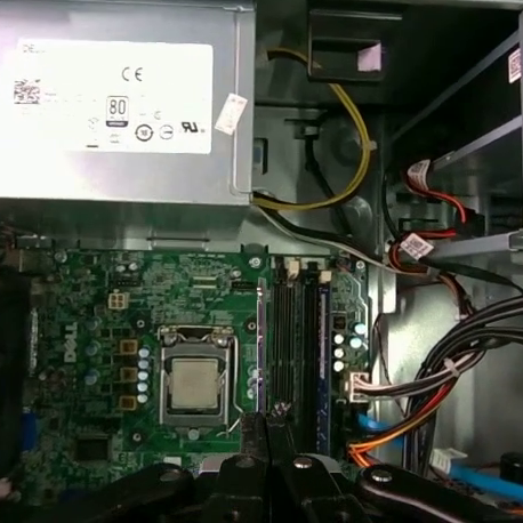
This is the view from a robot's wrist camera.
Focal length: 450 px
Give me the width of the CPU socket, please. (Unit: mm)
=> 44 millimetres
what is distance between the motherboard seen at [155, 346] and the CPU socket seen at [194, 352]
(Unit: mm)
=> 27 millimetres
